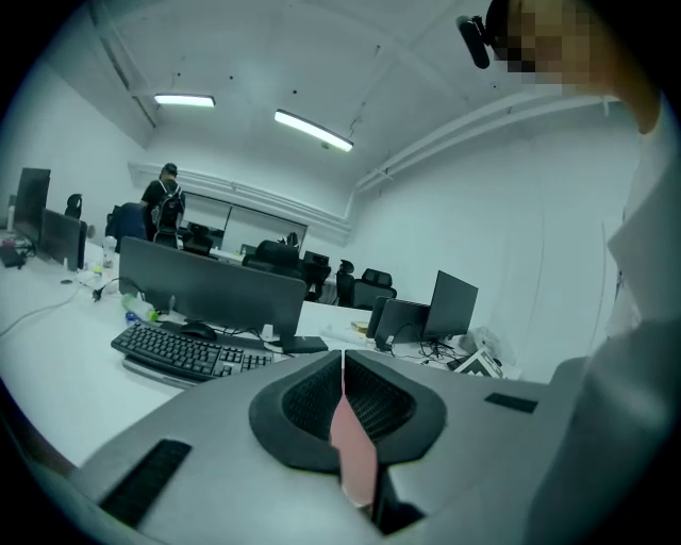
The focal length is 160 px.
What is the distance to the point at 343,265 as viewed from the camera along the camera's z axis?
7.327ft

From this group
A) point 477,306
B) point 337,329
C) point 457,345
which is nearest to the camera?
point 337,329

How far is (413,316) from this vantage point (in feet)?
2.81

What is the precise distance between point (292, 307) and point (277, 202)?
2.98 m

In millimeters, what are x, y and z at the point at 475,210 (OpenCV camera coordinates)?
(1371, -635, 1315)

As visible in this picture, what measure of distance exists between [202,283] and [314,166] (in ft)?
12.01

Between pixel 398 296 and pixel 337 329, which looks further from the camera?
pixel 398 296

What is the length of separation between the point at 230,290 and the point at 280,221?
3.34 meters

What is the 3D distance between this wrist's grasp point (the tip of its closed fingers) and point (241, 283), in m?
0.55

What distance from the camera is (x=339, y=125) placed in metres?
2.13

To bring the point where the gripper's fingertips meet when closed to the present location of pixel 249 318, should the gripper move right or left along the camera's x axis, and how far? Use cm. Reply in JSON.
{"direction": "left", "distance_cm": 35.9}

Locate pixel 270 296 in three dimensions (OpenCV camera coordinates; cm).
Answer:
(-26.6, 9.3, 57.0)

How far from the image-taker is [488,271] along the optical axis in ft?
3.70

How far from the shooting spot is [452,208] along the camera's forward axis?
157.1 cm

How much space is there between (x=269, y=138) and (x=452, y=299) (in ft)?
13.10

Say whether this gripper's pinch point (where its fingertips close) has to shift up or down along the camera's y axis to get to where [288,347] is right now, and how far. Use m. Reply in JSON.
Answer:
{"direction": "down", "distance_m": 0.220}

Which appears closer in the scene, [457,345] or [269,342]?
[269,342]

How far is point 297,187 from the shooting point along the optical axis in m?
3.16

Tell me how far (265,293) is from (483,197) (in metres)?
2.03

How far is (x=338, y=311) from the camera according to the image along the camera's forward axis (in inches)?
48.99

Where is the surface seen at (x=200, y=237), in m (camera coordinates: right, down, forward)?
(-2.117, -0.509, 1.928)

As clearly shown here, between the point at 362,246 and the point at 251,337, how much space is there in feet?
9.53

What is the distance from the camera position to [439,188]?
69.64 inches

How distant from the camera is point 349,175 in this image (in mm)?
3421

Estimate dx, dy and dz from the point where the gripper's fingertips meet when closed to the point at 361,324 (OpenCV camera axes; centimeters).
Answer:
(11.2, 26.9, 84.6)

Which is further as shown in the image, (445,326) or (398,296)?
(398,296)

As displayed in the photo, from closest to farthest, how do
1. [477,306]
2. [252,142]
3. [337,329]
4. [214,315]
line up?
[214,315], [337,329], [477,306], [252,142]
